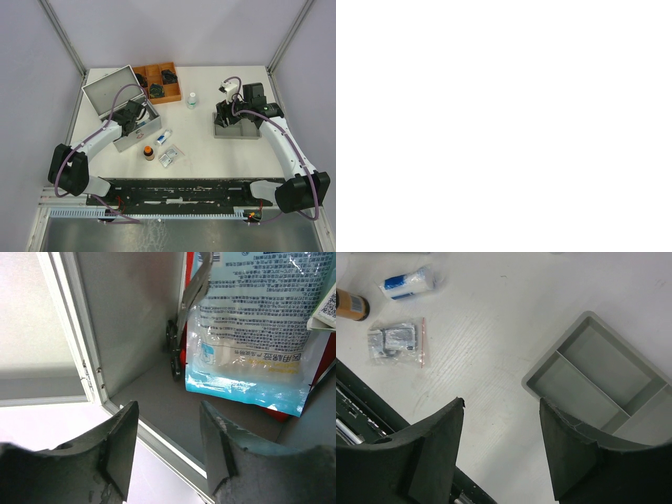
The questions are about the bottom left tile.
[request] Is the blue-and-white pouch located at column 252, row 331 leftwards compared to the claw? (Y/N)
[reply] N
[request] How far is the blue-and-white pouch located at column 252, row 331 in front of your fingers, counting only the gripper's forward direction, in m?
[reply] 0.021 meters
